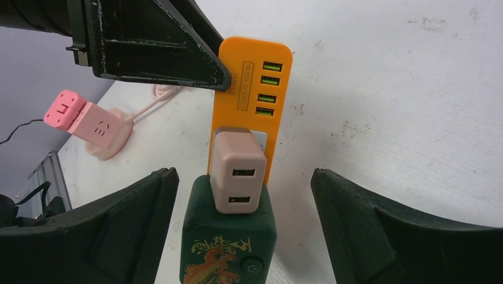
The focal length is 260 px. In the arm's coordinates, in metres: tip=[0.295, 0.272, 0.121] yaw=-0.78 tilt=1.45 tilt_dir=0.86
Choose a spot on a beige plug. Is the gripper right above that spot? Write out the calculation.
Beige plug: at (238, 158)
Spot straight below the gripper: (244, 173)
Gap right in the image ≈ 0.004 m
Gap up in the image ≈ 0.001 m
Image right, in the arm's axes = (cos(yaw), sin(yaw)) = (cos(-0.78), sin(-0.78)) = (0.711, -0.703)
Image up, in the arm's axes = (-sin(yaw), cos(yaw)) = (0.703, 0.711)
Move = gap right * image right + gap up * image up = 0.004 * (0.711, -0.703) + 0.001 * (0.703, 0.711) = (0.004, -0.002) m
New position = tip + move = (0.295, 0.272) + (0.004, -0.002) = (0.299, 0.270) m
Length of the move = sqrt(0.004^2 + (-0.002)^2) = 0.004 m
Lined up (within 0.02 m)? 0.004 < 0.02, so yes
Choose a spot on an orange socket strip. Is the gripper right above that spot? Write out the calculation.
Orange socket strip: at (257, 59)
Spot straight below the gripper: (244, 173)
Gap right in the image ≈ 0.019 m
Gap up in the image ≈ 0.070 m
Image right, in the arm's axes = (cos(yaw), sin(yaw)) = (cos(-0.78), sin(-0.78)) = (0.711, -0.703)
Image up, in the arm's axes = (-sin(yaw), cos(yaw)) = (0.703, 0.711)
Move = gap right * image right + gap up * image up = 0.019 * (0.711, -0.703) + 0.070 * (0.703, 0.711) = (0.063, 0.036) m
New position = tip + move = (0.295, 0.272) + (0.063, 0.036) = (0.358, 0.308) m
Length of the move = sqrt(0.063^2 + 0.036^2) = 0.073 m
Lined up (within 0.02 m)? 0.073 >= 0.02, so no
